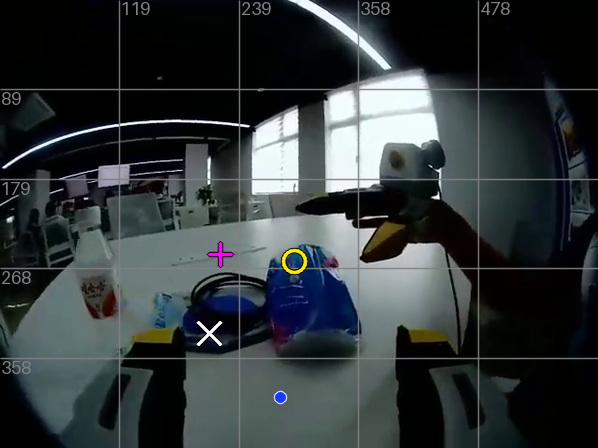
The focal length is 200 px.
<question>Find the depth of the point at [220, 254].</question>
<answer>54.8 cm</answer>
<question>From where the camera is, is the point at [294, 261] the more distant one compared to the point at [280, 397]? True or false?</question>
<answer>true</answer>
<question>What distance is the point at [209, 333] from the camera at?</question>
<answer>20.5 cm</answer>
